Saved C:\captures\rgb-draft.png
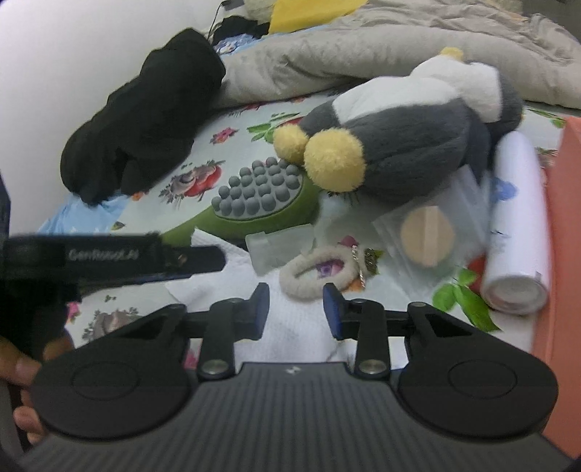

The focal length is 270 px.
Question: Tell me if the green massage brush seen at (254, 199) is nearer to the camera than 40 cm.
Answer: Yes.

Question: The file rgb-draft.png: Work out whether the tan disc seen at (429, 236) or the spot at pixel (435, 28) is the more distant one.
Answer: The spot at pixel (435, 28).

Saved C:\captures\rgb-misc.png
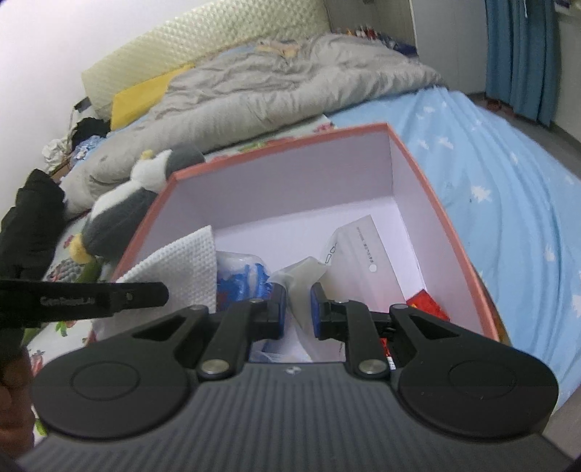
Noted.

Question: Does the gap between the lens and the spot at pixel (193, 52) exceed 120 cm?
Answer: Yes.

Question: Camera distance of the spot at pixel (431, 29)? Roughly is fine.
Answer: Roughly 124 cm.

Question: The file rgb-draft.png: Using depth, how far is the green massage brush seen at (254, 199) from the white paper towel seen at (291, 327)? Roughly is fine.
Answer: Roughly 12 cm.

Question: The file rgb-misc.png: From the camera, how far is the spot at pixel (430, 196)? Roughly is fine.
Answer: Roughly 20 cm.

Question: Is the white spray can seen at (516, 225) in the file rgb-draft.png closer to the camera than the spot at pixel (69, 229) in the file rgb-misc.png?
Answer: Yes.

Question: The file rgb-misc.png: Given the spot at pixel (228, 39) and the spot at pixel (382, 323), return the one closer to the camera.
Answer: The spot at pixel (382, 323).

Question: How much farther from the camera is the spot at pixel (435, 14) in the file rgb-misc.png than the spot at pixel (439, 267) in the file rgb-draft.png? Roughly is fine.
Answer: 95 cm.

